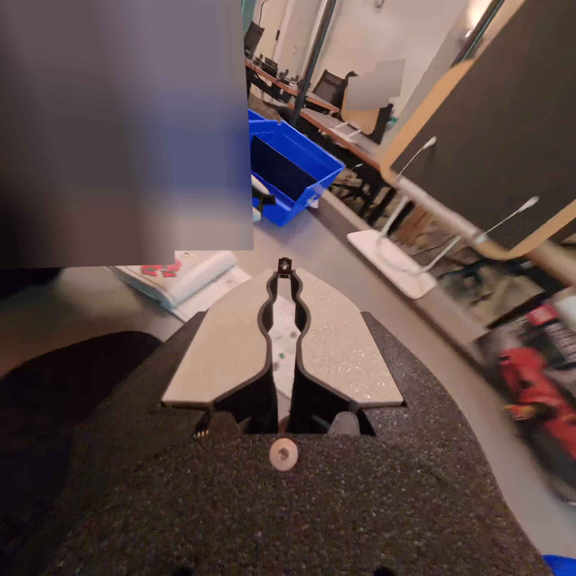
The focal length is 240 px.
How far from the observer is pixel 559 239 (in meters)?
2.153

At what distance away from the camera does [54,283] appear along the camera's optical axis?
24.9 centimetres

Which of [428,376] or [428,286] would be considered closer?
[428,376]

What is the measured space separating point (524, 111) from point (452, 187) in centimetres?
14.6

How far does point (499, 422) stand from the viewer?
0.378 m

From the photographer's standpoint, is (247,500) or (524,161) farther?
(524,161)

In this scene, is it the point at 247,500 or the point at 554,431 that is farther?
the point at 554,431

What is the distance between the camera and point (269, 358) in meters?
0.076

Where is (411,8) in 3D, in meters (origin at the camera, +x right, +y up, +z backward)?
(1.883, 4.267, -3.686)

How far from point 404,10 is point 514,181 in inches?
215.43

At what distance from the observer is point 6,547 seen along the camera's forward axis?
128mm

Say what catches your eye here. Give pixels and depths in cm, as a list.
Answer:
- open instruction booklet (193, 280): 30.2 cm

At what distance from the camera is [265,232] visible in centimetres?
47.5

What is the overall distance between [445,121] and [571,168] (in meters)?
0.218

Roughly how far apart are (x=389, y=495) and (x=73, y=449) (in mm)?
213

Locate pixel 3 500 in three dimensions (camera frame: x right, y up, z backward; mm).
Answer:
(-162, -121, -138)

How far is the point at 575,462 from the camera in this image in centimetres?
31.7

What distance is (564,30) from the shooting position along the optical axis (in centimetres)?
38.3
